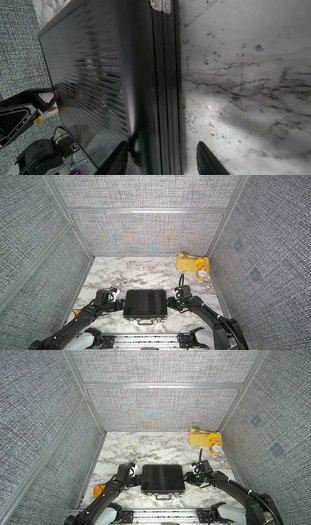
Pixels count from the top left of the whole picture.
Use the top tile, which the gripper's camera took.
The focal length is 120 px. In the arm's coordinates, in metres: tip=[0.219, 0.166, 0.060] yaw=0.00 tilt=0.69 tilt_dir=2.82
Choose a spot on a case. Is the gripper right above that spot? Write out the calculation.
Case: at (99, 70)
Going straight down, the gripper lands at: (192, 121)
Offset right in the picture: about -0.061 m
Offset up in the picture: about 0.056 m
Picture right, in the arm's axes = (cos(yaw), sin(yaw)) = (cos(0.00), sin(0.00)) = (1.000, 0.000)
Picture up, in the arm's axes = (-sin(yaw), cos(yaw)) = (0.000, 1.000)
Move = offset right * picture right + offset up * picture up = -0.061 * (1.000, 0.000) + 0.056 * (0.000, 1.000) = (-0.061, 0.056) m
Target = tip + move = (0.219, 0.166) + (-0.061, 0.056) = (0.158, 0.222) m
Distance to move = sqrt((-0.061)^2 + 0.056^2) = 0.083 m
Lined up (within 0.02 m)? 0.083 >= 0.02, so no
